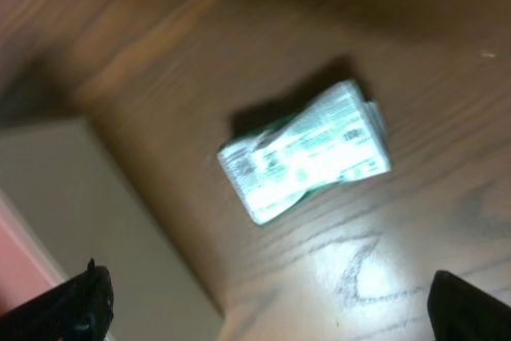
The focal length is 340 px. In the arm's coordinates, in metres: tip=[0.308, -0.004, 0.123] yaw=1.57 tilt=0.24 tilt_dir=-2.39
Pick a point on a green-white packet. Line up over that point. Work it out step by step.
Green-white packet: at (324, 151)
Spot straight below the gripper: (299, 189)
Offset right in the picture ≈ 0.013 m
Offset up in the picture ≈ 0.023 m
Picture right, in the arm's axes = (cos(yaw), sin(yaw)) = (cos(1.57), sin(1.57)) = (0.001, 1.000)
Picture up, in the arm's axes = (-sin(yaw), cos(yaw)) = (-1.000, 0.001)
Move = offset right * picture right + offset up * picture up = 0.013 * (0.001, 1.000) + 0.023 * (-1.000, 0.001) = (-0.023, 0.013) m
Goal = tip + move = (0.308, -0.004) + (-0.023, 0.013) = (0.285, 0.009) m
Distance to move = sqrt((-0.023)^2 + 0.013^2) = 0.026 m
Lined up before moving (within 0.02 m)? 0.026 >= 0.02, so no
